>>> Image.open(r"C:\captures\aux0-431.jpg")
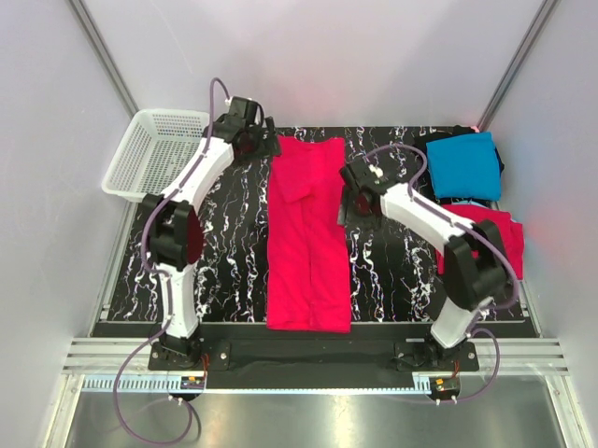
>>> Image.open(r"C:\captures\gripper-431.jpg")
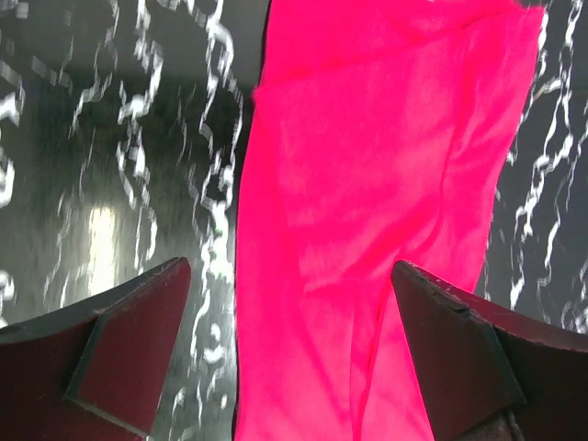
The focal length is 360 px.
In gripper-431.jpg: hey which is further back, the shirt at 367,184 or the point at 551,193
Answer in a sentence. Between the shirt at 367,184 and the point at 551,193, the more distant from the lens is the point at 551,193.
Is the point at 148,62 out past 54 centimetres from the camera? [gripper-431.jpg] no
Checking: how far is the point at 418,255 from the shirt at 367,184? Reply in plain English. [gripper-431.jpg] Straight-line distance, the point at 418,255 to the shirt at 367,184: 8.7 centimetres.
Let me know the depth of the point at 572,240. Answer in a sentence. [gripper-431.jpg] The picture puts the point at 572,240 at a depth of 39.5 centimetres.
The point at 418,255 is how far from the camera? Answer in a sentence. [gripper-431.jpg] The z-distance from the camera to the point at 418,255 is 33.3 centimetres.
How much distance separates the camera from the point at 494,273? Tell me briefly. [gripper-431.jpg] The point at 494,273 is at a depth of 37.3 centimetres.
